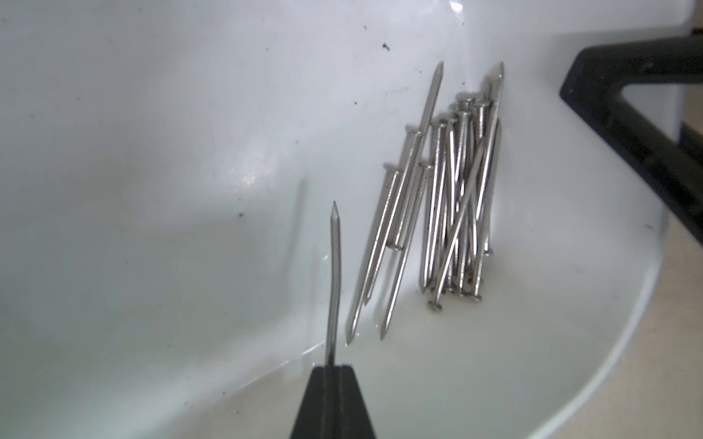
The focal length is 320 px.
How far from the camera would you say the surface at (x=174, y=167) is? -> 11.1 centimetres
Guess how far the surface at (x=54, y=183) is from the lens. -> 10.1 centimetres
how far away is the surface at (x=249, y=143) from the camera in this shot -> 11.9 centimetres
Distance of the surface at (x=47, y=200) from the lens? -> 10.1 centimetres
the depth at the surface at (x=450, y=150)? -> 13.6 centimetres
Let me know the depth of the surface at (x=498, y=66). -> 12.3 centimetres
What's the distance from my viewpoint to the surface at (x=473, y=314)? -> 14.0 centimetres
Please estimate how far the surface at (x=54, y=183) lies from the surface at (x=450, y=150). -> 14.4 centimetres
